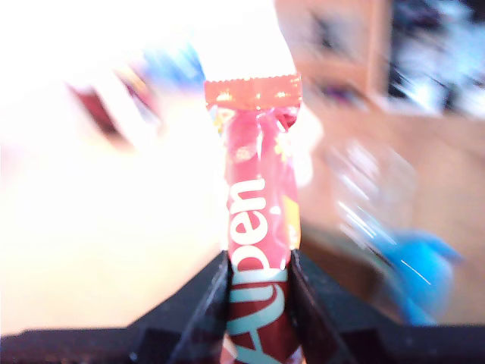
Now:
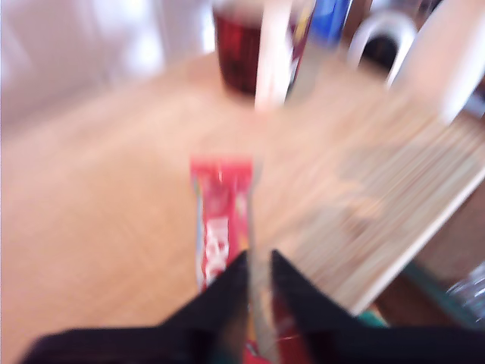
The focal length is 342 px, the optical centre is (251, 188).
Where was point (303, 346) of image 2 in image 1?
on the gripper
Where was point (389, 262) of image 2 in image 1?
hidden
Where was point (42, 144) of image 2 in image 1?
out of view
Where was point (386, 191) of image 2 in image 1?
hidden
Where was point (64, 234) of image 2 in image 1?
out of view
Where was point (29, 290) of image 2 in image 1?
out of view
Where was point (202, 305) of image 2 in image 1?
on the gripper
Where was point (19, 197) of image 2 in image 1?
out of view
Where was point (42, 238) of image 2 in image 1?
out of view
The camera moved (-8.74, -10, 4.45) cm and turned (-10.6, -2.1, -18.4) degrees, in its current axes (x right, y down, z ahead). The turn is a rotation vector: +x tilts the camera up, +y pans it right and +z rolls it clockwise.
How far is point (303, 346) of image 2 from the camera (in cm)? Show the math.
Same point in image 1: it moves with the camera, so can't triangulate
Depth by eye ≈ 8.1 cm
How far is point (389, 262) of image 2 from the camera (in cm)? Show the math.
Same point in image 1: hidden, so can't triangulate
Depth by eye ≈ 25.8 cm
